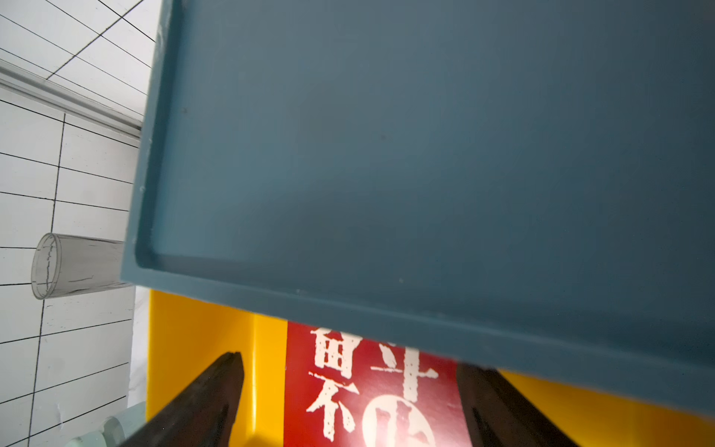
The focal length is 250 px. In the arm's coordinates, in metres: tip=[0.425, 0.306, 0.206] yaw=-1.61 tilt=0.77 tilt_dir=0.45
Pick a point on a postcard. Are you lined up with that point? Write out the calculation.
Postcard: pixel (367, 398)
Where the gripper would land if lowered vertically: (377, 346)
Error right in the image: about -0.006 m
Error up in the image: about -0.024 m
Image right, in the arm's axes = (cos(yaw), sin(yaw)) = (cos(-1.61), sin(-1.61)) = (-0.039, -0.999)
Image up, in the arm's axes = (-sin(yaw), cos(yaw)) = (0.999, -0.039)
Move = error right * image right + error up * image up = -0.006 * (-0.039, -0.999) + (-0.024) * (0.999, -0.039) = (-0.024, 0.007) m
New position = tip + move = (0.425, 0.306) + (-0.024, 0.007) = (0.401, 0.313) m
Distance to move = sqrt((-0.024)^2 + 0.007^2) = 0.025 m
Lined up (within 0.02 m)? 0.025 >= 0.02, so no
